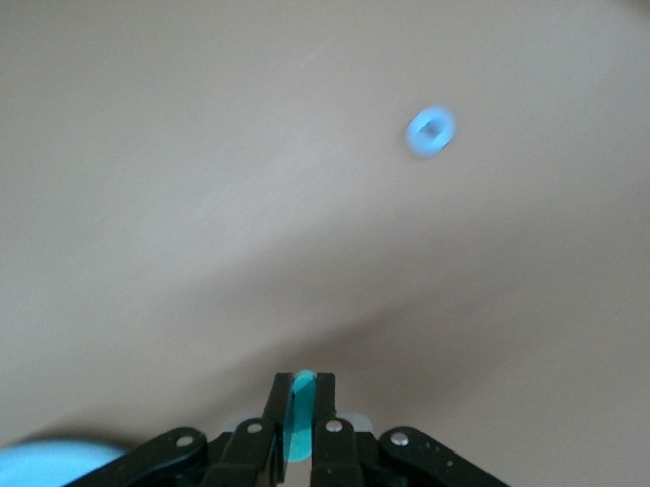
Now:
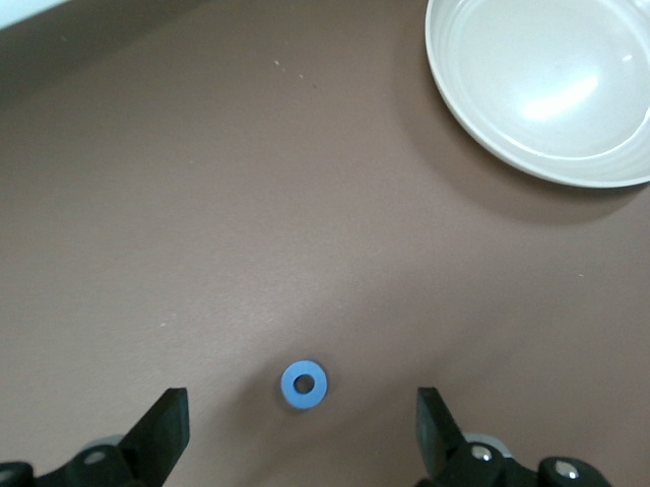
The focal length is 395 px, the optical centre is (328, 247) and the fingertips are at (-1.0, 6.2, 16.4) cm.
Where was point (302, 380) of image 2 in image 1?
[428, 128]
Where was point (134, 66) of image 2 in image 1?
out of view
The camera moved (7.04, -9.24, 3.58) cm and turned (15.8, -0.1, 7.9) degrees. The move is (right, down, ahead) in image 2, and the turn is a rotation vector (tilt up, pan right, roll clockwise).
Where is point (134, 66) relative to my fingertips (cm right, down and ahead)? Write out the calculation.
Match in image 1: out of view, so can't triangulate
Estimated depth ≈ 26.2 cm
Right of the camera ≈ -13.0 cm
Down from the camera ≈ -12.2 cm
Offset = (right, down, depth) - fingertips = (-13.0, -12.2, 26.2) - (-1.0, 6.2, 16.4) = (-12.0, -18.4, 9.8) cm
If I closed now, would that point be between the fingertips? no
